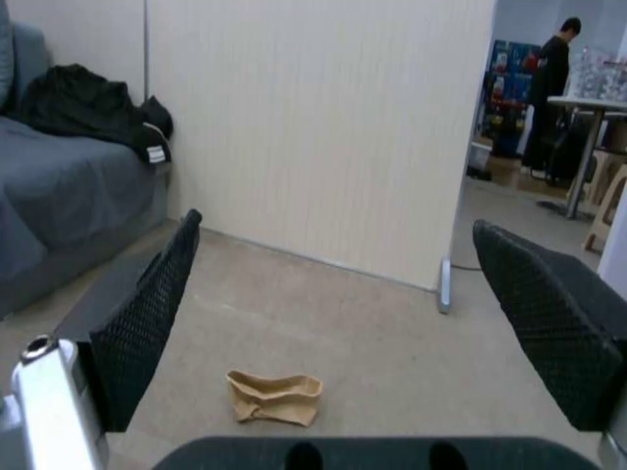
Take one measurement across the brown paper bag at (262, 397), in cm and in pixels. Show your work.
True size ≈ 18.2 cm
Edges: (230, 395), (318, 401)
Size in the image = √((318 - 230)² + (401 - 395)²) = 88 px
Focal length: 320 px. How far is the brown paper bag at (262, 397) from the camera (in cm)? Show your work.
Distance from the camera = focal length × true size / size in the image = 320 × 18.2 / 88 = 66.2 cm
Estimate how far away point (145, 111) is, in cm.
130.4
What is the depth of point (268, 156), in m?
1.306
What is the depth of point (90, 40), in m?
1.331
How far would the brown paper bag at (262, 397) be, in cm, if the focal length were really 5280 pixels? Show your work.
Distance from the camera = focal length × true size / size in the image = 5280 × 18.2 / 88 = 1092.0 cm
